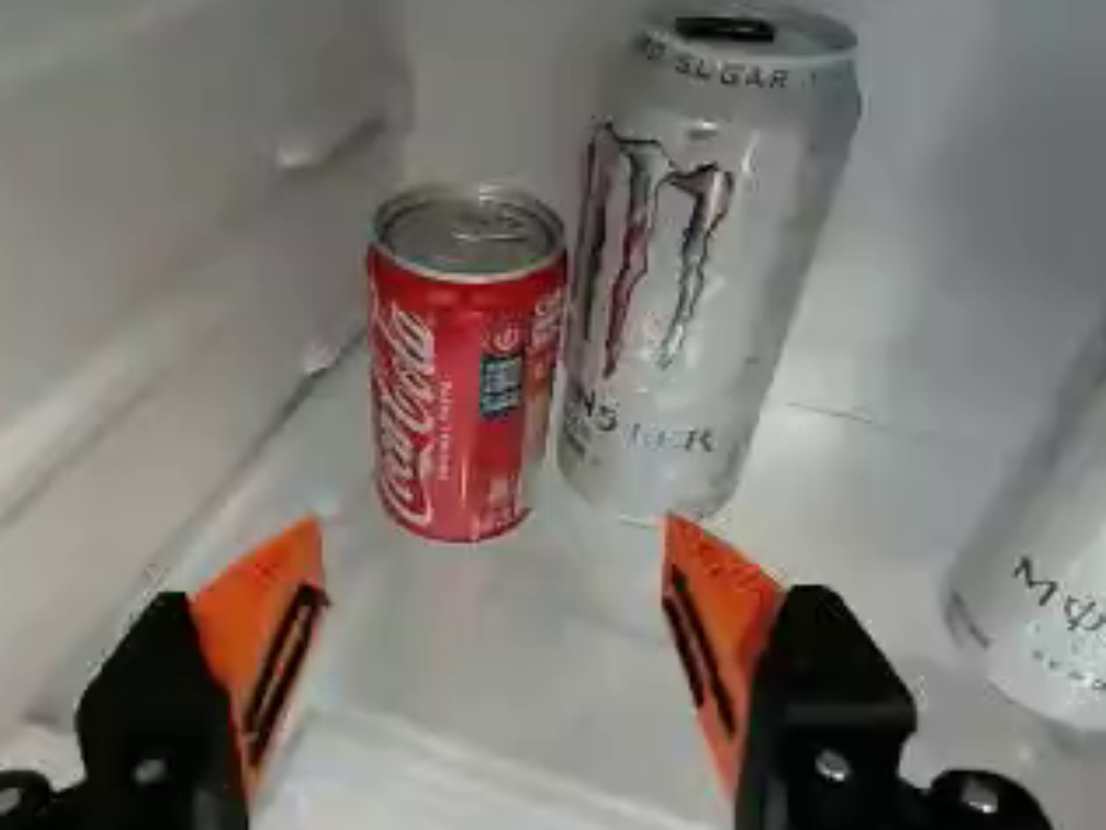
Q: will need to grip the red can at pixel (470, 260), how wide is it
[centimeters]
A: 5.1 centimeters
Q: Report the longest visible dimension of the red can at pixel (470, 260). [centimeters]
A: I'd put the red can at pixel (470, 260) at 10.7 centimeters.
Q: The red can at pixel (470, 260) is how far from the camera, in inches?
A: Maybe 8.4 inches.
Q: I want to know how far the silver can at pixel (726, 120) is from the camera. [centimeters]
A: I'd say 19.5 centimeters.
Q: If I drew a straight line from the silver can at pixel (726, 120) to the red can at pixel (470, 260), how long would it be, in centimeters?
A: Looks like 7.0 centimeters.
